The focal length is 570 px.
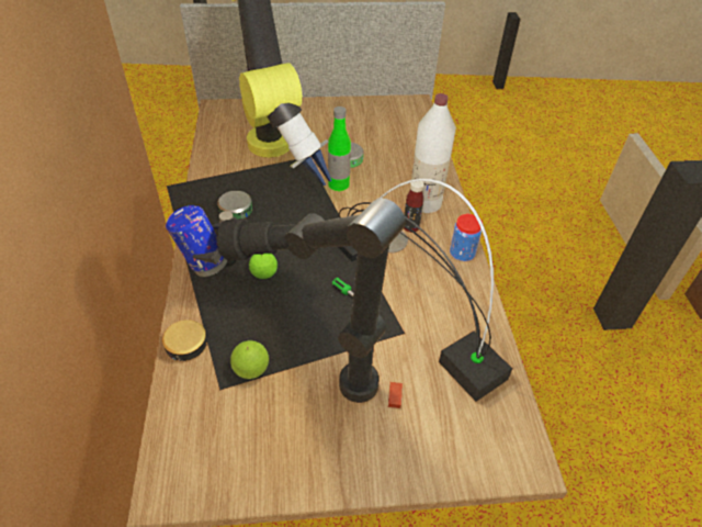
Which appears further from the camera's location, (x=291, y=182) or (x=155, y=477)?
(x=291, y=182)

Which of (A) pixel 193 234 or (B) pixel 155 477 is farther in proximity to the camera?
(A) pixel 193 234

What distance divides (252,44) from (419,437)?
0.898 m

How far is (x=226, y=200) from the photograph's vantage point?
145.7 centimetres

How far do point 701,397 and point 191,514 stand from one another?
1925 mm

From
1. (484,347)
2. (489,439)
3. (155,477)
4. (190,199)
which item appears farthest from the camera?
(190,199)

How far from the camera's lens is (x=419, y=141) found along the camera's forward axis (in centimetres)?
136.8

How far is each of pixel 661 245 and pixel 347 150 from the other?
119.8 centimetres

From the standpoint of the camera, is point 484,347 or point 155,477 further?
point 484,347

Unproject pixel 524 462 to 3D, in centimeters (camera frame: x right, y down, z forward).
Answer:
(31.4, 35.9, 103.6)

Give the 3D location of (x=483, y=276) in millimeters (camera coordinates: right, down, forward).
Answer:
(311, 30, 1349)

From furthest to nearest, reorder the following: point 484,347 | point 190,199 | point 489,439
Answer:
point 190,199 → point 484,347 → point 489,439

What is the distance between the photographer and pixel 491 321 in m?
1.257

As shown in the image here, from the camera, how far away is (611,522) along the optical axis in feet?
5.858

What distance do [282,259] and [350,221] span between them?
544 millimetres

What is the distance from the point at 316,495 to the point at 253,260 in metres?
0.531

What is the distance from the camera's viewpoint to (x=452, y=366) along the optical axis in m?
1.134

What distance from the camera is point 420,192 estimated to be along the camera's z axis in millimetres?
1365

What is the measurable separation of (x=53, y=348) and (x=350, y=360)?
2.099ft

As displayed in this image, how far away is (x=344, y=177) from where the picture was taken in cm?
152.1

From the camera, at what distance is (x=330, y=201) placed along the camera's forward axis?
151.9 cm

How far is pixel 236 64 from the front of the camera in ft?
5.825

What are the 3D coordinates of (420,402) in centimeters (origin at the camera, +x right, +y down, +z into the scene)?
(13.5, 26.9, 111.5)
